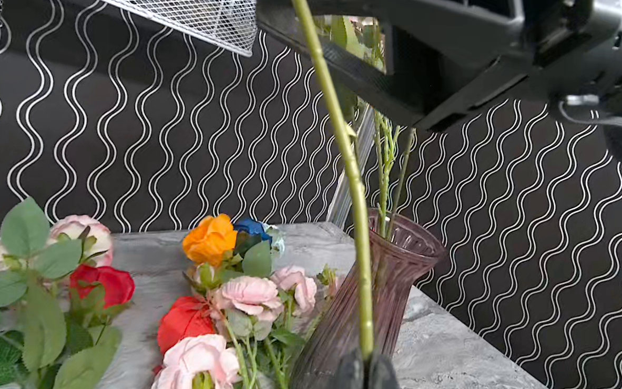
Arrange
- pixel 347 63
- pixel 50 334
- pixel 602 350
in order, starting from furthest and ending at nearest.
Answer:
1. pixel 602 350
2. pixel 50 334
3. pixel 347 63

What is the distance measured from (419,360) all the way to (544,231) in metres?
0.325

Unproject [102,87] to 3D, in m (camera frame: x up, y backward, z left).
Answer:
(0.138, -0.541, 0.278)

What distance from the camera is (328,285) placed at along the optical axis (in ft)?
1.954

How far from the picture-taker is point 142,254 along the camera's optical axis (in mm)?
565

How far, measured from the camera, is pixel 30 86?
497mm

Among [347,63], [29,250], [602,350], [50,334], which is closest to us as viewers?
[347,63]

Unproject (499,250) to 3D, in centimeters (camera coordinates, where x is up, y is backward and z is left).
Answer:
(-10.5, -65.7, -38.2)

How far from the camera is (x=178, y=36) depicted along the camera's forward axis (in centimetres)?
57.1

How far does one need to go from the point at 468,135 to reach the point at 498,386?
1.468ft

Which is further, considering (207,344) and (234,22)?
(234,22)

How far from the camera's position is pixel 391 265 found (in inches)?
12.30

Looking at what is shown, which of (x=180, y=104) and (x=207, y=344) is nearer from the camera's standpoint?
(x=207, y=344)

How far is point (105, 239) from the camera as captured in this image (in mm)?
485

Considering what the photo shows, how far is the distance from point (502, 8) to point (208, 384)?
36.4cm

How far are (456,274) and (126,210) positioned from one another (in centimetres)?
63.0

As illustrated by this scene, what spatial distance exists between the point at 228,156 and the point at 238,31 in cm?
27.4

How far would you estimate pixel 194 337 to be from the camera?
1.203 feet

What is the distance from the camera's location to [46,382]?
32.9cm

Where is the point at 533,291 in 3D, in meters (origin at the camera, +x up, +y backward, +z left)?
(-0.172, -0.609, -0.424)

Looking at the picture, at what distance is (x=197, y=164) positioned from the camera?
2.206 ft

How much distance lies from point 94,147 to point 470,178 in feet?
2.159

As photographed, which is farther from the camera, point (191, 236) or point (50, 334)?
point (191, 236)
